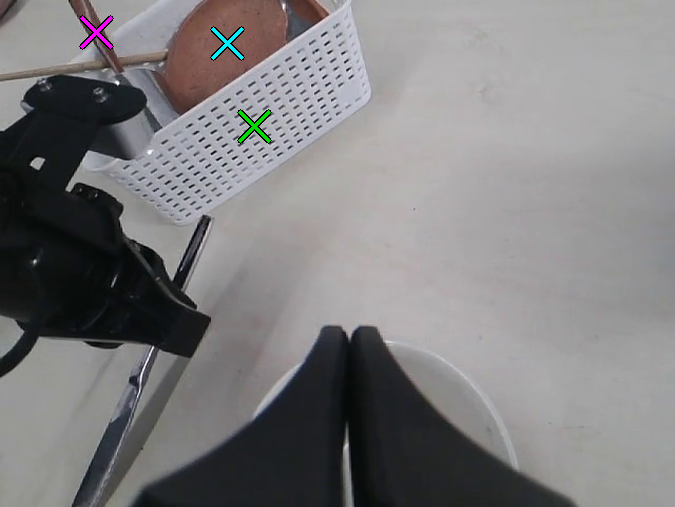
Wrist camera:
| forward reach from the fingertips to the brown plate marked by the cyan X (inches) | 13.9 |
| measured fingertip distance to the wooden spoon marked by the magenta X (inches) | 13.8 |
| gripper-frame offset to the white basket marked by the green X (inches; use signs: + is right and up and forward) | -2.3, 0.6, 11.0 |
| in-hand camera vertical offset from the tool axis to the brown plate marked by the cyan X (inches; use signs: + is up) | 2.8 |
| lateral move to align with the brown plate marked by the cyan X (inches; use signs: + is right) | -3.4 |
